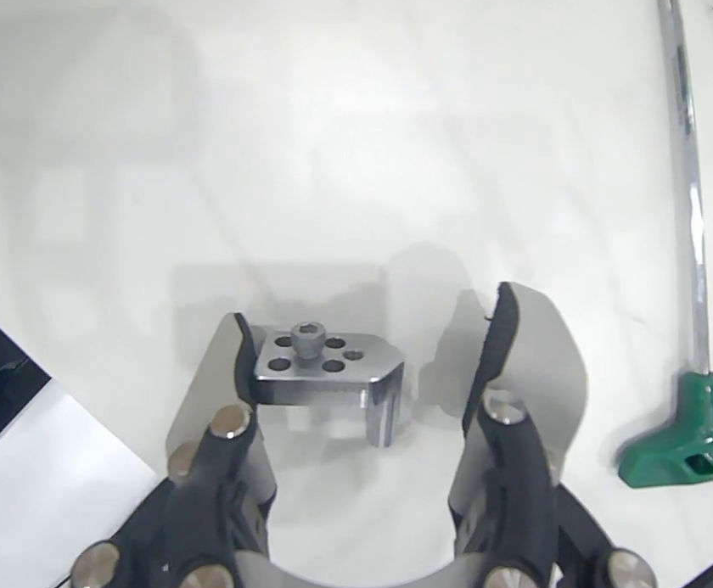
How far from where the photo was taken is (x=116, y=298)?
12.7 centimetres

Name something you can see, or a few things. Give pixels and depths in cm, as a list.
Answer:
- small metal bracket (326, 378): 9.7 cm
- green T-handle hex key (694, 295): 12.7 cm

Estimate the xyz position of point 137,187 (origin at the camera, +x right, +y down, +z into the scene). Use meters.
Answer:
(-0.065, -0.031, 0.122)

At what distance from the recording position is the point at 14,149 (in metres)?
0.120

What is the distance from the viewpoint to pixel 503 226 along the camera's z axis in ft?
0.408

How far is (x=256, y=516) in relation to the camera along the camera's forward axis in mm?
75

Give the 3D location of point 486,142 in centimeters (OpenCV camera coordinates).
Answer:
(3.8, -4.5, 12.1)

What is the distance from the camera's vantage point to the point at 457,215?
4.88 inches

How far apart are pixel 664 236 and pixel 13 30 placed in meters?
0.206

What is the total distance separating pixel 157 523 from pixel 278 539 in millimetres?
81

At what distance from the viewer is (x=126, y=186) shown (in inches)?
4.81

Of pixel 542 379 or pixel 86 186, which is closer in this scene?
pixel 542 379

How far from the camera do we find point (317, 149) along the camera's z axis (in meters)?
0.121

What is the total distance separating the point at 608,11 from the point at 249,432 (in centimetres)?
15.1

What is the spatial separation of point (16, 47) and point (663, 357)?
224 mm

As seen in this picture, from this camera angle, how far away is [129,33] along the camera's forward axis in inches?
4.57

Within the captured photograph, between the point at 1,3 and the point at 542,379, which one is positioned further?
the point at 1,3

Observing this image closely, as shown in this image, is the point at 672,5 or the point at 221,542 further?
the point at 672,5
